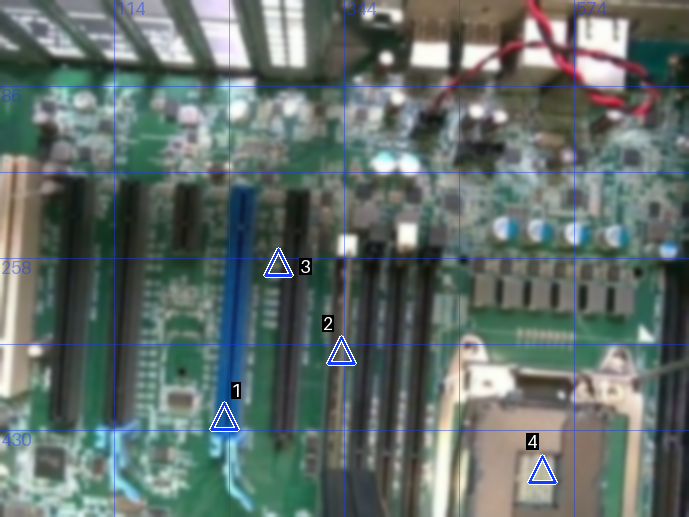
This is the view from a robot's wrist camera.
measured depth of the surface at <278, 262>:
21.7 centimetres.
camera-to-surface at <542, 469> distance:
21.9 centimetres.
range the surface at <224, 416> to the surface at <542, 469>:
12.0 centimetres.
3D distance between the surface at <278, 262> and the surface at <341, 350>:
4.0 centimetres.
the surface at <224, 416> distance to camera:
20.3 centimetres.
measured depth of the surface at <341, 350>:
21.5 centimetres.
